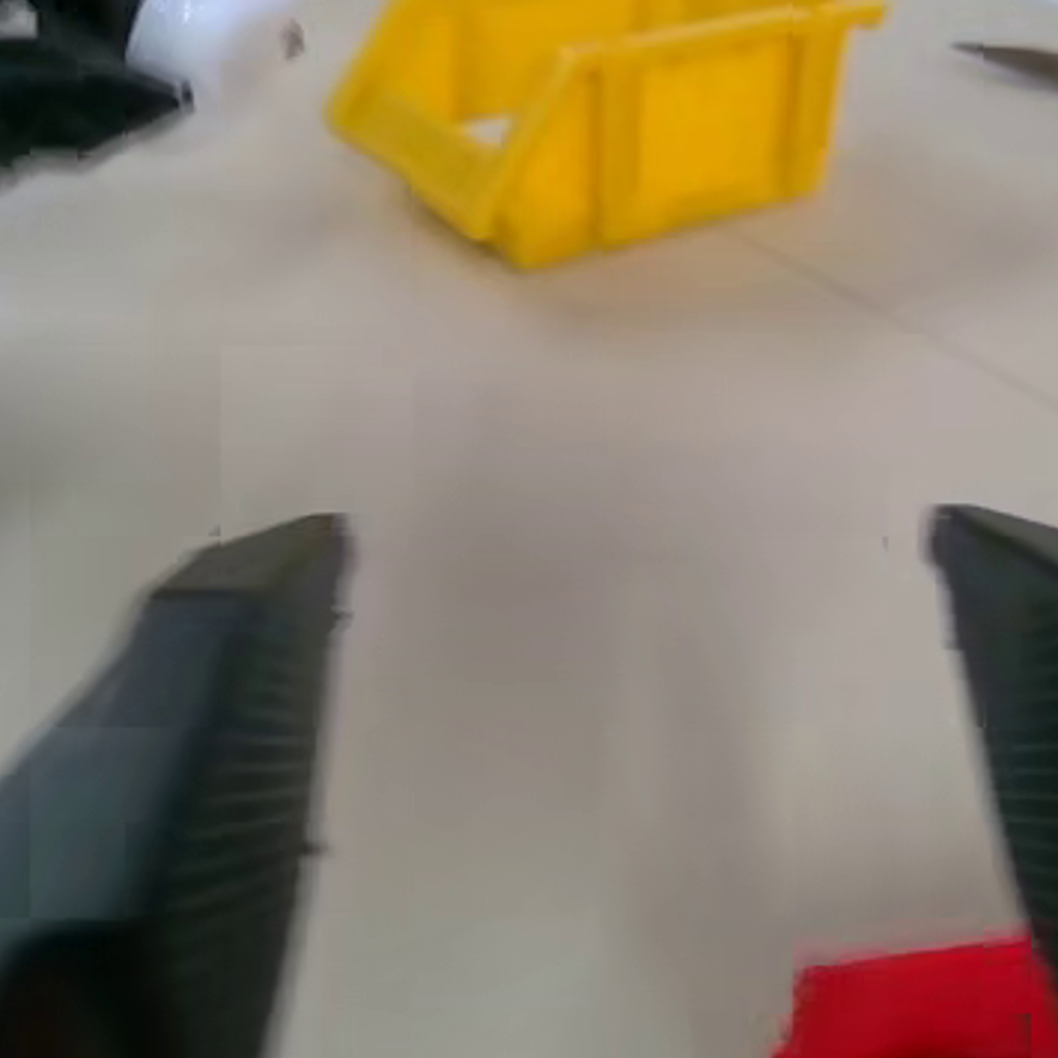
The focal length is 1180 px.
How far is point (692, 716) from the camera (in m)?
0.26
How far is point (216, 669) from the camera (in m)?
0.07
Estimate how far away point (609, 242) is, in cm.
44.3
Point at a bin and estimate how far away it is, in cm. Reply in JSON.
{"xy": [573, 102], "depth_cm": 39.8}
